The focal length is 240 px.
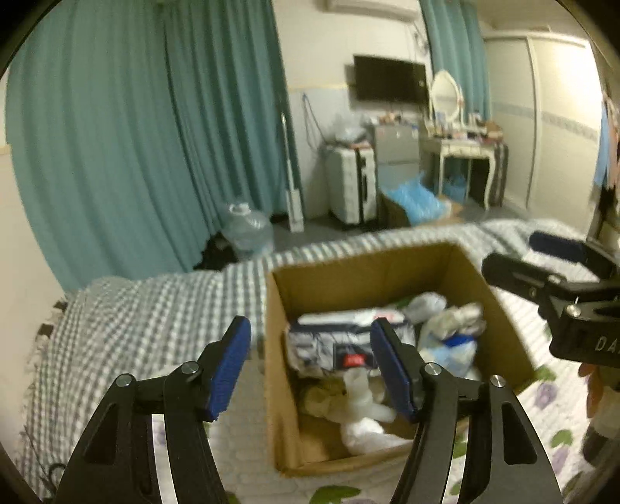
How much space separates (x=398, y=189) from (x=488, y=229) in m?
1.150

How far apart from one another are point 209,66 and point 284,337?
2096 mm

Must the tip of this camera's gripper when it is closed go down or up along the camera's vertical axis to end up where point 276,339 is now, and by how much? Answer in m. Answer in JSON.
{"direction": "down", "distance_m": 0.030}

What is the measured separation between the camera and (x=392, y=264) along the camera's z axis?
24.8 centimetres

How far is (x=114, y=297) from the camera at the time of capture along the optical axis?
363 millimetres

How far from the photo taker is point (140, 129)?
3.053 ft

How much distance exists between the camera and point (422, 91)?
1552 mm

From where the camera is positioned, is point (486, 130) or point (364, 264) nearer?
point (364, 264)

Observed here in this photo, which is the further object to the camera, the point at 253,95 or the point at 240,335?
the point at 253,95

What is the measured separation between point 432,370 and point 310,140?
78.20 inches

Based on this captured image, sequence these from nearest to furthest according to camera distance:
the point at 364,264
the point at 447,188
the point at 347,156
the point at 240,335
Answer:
the point at 240,335 < the point at 364,264 < the point at 347,156 < the point at 447,188

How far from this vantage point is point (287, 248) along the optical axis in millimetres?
1778

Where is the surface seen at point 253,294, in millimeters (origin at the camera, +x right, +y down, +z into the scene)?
(-81, 50, 351)

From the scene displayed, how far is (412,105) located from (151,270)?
2315mm

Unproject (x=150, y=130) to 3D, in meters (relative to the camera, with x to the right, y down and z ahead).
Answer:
(-0.938, -0.779, 1.037)

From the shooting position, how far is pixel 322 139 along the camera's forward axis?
5.830 feet

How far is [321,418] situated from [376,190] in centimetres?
169.7

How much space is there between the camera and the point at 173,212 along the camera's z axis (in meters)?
1.337

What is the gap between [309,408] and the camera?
192 mm

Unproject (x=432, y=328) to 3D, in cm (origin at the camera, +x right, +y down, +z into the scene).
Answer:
(11.2, 6.0, 18.8)

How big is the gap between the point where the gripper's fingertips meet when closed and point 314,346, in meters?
0.066

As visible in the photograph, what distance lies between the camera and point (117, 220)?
29.90 inches

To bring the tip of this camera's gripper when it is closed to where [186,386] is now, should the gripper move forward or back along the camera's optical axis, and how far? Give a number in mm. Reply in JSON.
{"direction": "back", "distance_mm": 68}

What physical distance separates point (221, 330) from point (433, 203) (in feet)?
4.880

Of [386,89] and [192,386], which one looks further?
[386,89]

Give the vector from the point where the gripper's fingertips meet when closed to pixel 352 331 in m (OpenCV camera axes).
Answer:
(0.037, 0.022, 0.057)

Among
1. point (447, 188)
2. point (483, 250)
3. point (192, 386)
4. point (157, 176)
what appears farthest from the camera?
point (447, 188)
